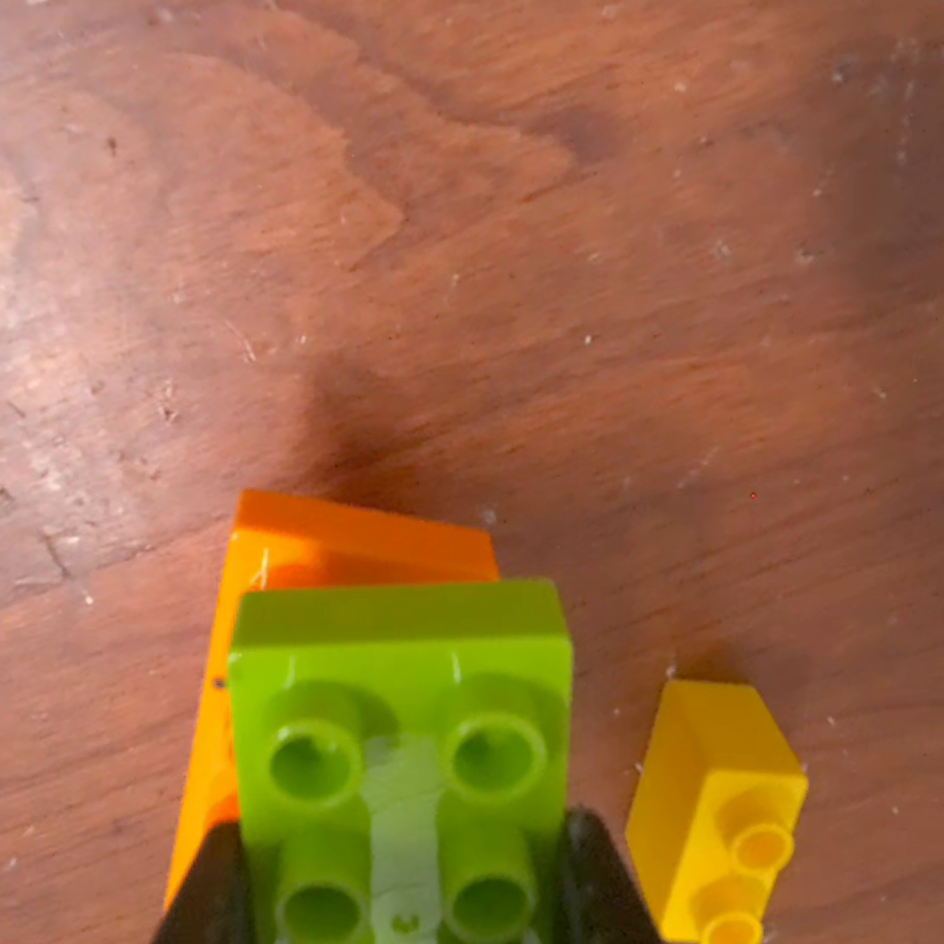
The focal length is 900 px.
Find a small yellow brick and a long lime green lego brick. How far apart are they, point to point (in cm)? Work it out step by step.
Small yellow brick: at (719, 811), depth ≈ 13.3 cm
Long lime green lego brick: at (397, 824), depth ≈ 8.4 cm
Difference across the image ≈ 5.2 cm
Depth difference = 13.3 - 8.4 = 4.9 cm
Total distance = √(difference across the image² + depth difference²) = √(5.2² + 4.9²) = 7.1 cm
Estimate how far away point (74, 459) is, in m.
0.128
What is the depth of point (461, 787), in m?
0.079
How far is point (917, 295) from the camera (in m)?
0.128
